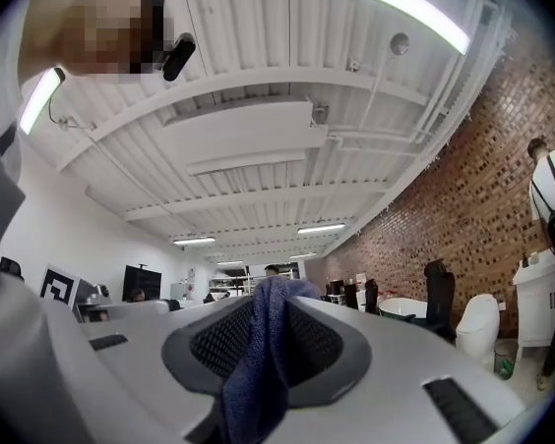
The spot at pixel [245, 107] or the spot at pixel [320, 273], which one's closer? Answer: the spot at pixel [245, 107]
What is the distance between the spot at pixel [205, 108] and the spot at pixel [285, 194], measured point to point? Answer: 183 cm
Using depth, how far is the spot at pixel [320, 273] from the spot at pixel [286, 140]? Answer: 558 cm
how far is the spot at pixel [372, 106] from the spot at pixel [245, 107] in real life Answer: 148 cm
